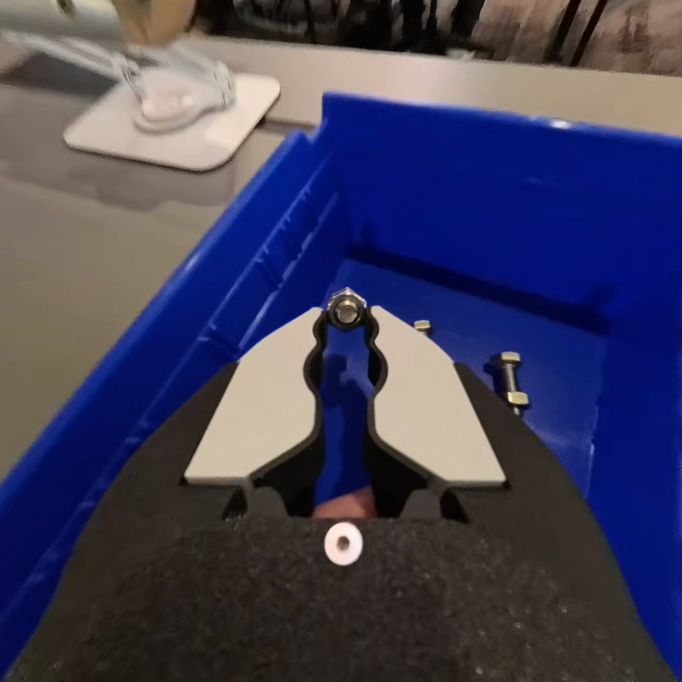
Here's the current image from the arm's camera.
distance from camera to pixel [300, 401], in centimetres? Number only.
8

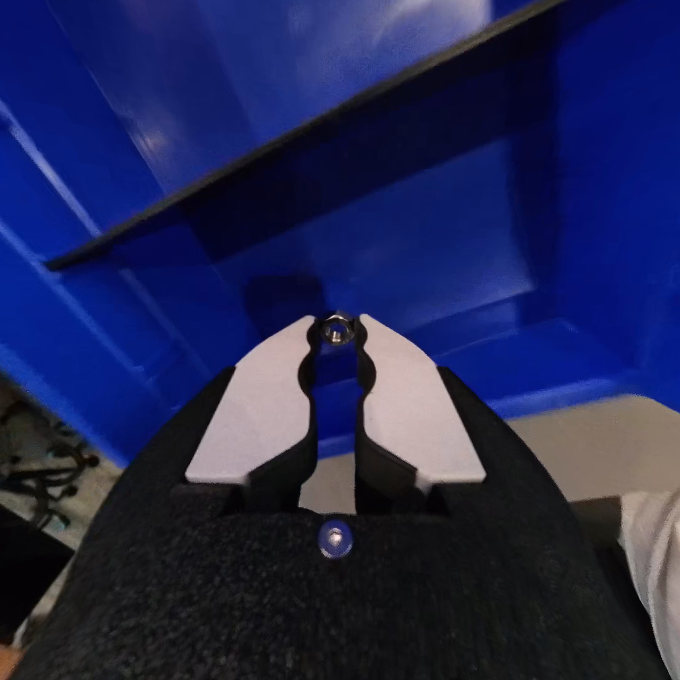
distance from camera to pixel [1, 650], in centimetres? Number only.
19

